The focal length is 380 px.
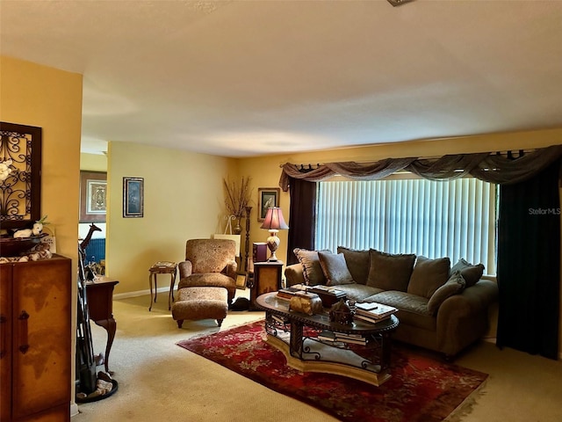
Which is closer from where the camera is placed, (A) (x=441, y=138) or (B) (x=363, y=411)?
(B) (x=363, y=411)

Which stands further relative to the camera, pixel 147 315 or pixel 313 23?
pixel 147 315

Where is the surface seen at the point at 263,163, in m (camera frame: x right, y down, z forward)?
(-0.30, -0.83, 6.77)

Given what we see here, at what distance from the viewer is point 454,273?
13.7ft

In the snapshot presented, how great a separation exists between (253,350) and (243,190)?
3.68m

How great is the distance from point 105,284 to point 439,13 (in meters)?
2.96

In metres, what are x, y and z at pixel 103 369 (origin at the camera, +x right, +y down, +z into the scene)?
(-1.53, 1.37, 3.32)

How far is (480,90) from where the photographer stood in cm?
270

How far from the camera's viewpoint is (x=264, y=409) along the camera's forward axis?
110 inches

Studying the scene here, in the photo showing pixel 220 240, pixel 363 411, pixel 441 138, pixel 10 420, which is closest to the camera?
pixel 10 420

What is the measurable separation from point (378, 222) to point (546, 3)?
404 cm

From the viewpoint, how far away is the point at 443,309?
12.1 ft

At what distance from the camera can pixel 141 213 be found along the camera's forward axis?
6000 mm

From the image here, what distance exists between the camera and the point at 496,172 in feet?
13.5

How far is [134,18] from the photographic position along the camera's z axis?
1798mm

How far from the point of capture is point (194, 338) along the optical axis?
4121 mm

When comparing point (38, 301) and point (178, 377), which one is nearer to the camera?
point (38, 301)

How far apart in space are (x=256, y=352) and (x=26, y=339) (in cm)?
212

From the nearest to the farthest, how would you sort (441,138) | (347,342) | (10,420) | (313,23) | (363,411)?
(313,23)
(10,420)
(363,411)
(347,342)
(441,138)

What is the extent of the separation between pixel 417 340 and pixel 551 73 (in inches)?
105

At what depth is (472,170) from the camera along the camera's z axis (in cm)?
430

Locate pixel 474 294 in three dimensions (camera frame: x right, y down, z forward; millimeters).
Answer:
(1936, 830, 3846)

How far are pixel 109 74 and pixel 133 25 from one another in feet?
2.75
